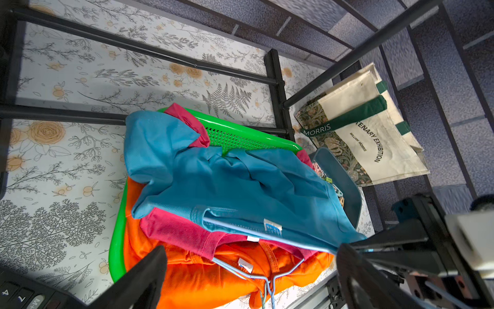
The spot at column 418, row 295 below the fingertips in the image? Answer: yes
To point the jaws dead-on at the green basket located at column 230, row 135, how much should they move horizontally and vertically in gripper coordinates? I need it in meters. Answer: 0.039 to the left / 0.045 down
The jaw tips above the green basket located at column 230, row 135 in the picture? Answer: no
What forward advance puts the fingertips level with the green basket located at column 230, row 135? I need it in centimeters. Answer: 27.6
